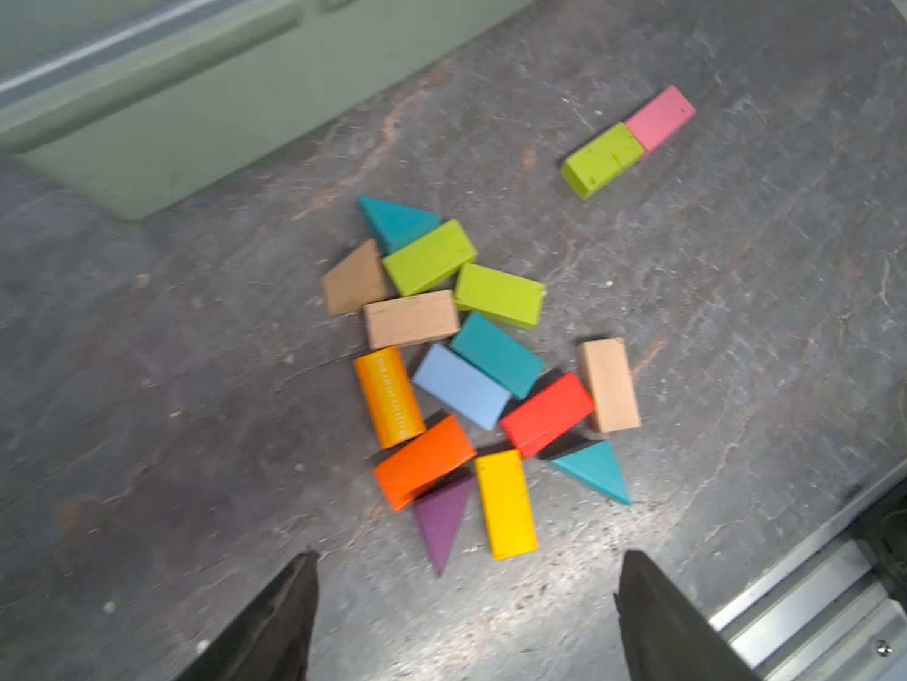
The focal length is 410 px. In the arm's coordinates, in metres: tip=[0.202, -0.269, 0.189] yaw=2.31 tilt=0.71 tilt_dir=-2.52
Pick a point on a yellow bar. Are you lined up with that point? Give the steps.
Yellow bar: pixel (505, 504)
Where the gripper would land, going straight down: (440, 507)
Offset right in the image ≈ 0.040 m
Offset up in the image ≈ 0.000 m
Image right, in the arm's axes = (cos(yaw), sin(yaw)) = (cos(2.31), sin(2.31)) = (-0.674, 0.739)
Image up, in the arm's axes = (-sin(yaw), cos(yaw)) = (-0.739, -0.674)
Move = offset right × image right + offset up × image up = 0.040 × (-0.674, 0.739) + 0.000 × (-0.739, -0.674) = (-0.027, 0.030) m
Target = tip + move = (0.202, -0.269) + (-0.027, 0.030) = (0.175, -0.239) m
Distance to move = √((-0.027)² + 0.030²) = 0.040 m
Lined up (within 0.02 m)? 0.040 ≥ 0.02, so no
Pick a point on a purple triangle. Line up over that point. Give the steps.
Purple triangle: pixel (442, 521)
Where the gripper would land, going straight down: (440, 507)
Offset right in the image ≈ 0.001 m
Offset up in the image ≈ -0.008 m
Image right, in the arm's axes = (cos(yaw), sin(yaw)) = (cos(2.31), sin(2.31)) = (-0.674, 0.739)
Image up, in the arm's axes = (-sin(yaw), cos(yaw)) = (-0.739, -0.674)
Move = offset right × image right + offset up × image up = 0.001 × (-0.674, 0.739) + (-0.008) × (-0.739, -0.674) = (0.005, 0.006) m
Target = tip + move = (0.202, -0.269) + (0.005, 0.006) = (0.207, -0.263) m
Distance to move = √(0.005² + 0.006²) = 0.008 m
Lined up to begin with (within 0.02 m)? 0.008 < 0.02, so yes
